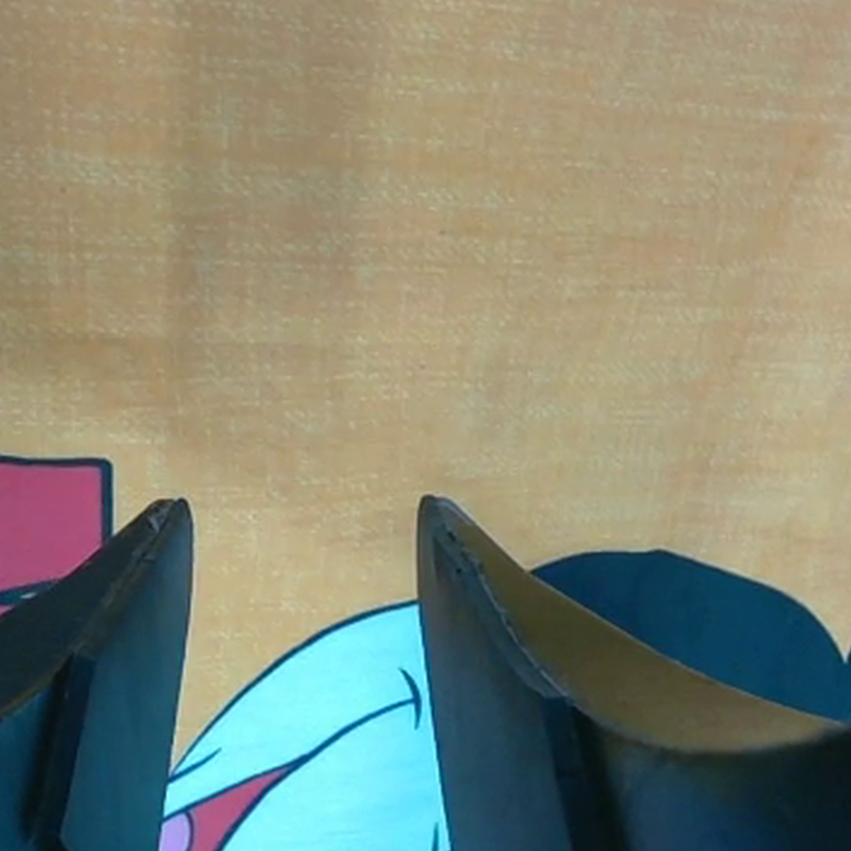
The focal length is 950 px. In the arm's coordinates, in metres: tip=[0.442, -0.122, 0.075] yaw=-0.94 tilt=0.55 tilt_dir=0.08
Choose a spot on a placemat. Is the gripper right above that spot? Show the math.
Placemat: pixel (235, 182)
Where the gripper would land: (226, 397)
Error right in the picture ≈ 0.002 m
Error up in the picture ≈ 0.044 m
Picture right, in the arm's axes = (cos(yaw), sin(yaw)) = (cos(-0.94), sin(-0.94)) = (0.590, -0.808)
Picture up, in the arm's axes = (-sin(yaw), cos(yaw)) = (0.808, 0.590)
Move = error right × picture right + error up × picture up = 0.002 × (0.590, -0.808) + 0.044 × (0.808, 0.590) = (0.037, 0.024) m
Target = tip + move = (0.442, -0.122) + (0.037, 0.024) = (0.479, -0.098) m
Length of the move = √(0.037² + 0.024²) = 0.044 m
Lined up (within 0.02 m)? 0.044 ≥ 0.02, so no
